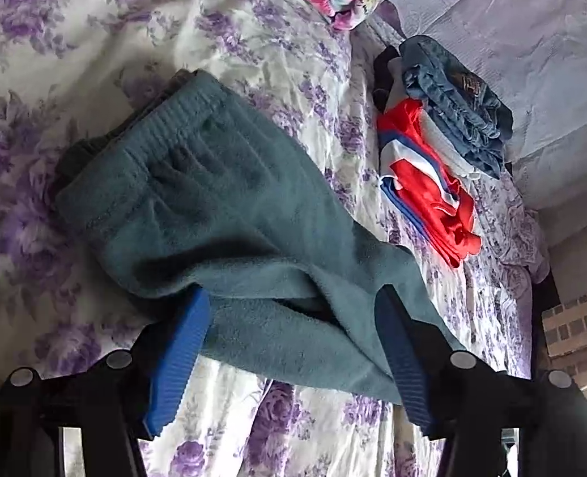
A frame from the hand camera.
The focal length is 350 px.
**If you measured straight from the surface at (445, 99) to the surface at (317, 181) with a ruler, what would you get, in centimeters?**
36.1 cm

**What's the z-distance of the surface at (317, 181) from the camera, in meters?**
0.210 m

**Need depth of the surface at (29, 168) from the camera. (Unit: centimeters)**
9.0 cm

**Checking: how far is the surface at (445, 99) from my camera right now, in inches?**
17.7 in

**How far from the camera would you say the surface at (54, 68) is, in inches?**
4.1 in

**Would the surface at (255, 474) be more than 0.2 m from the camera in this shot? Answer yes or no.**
No

